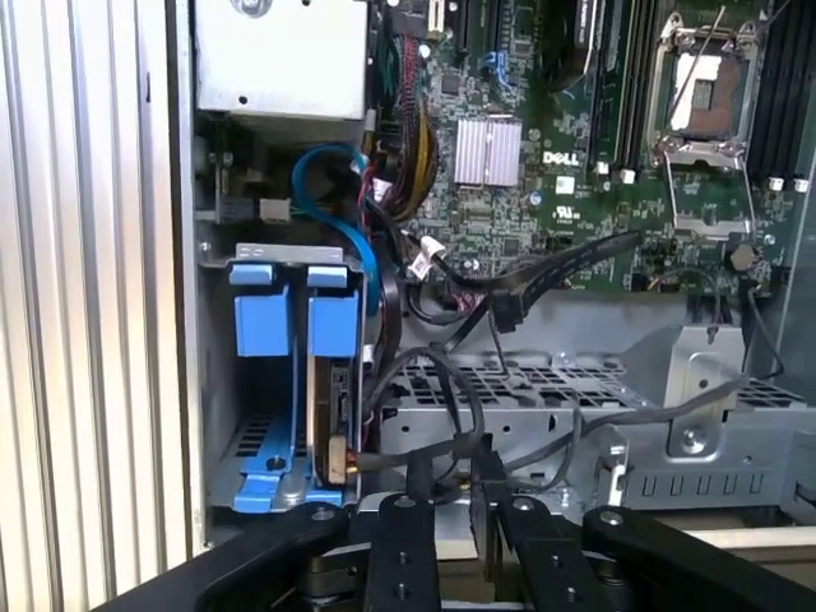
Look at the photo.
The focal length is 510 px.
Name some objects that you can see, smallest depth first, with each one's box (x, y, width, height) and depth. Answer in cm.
1. black cable: [372, 237, 31, 137], 26.3 cm
2. black cable: [506, 376, 244, 97], 26.8 cm
3. blue cable: [292, 144, 88, 172], 26.8 cm
4. black cable: [365, 198, 40, 71], 27.3 cm
5. black cable: [510, 404, 74, 88], 27.6 cm
6. black cable: [435, 365, 28, 137], 29.0 cm
7. blue cable: [479, 51, 35, 40], 32.3 cm
8. silver heatsink: [454, 120, 67, 67], 33.8 cm
9. green motherboard: [409, 0, 397, 293], 35.7 cm
10. black cable: [405, 283, 62, 43], 36.1 cm
11. corrugated metal panel: [0, 0, 187, 612], 37.4 cm
12. black cable: [746, 287, 39, 93], 39.0 cm

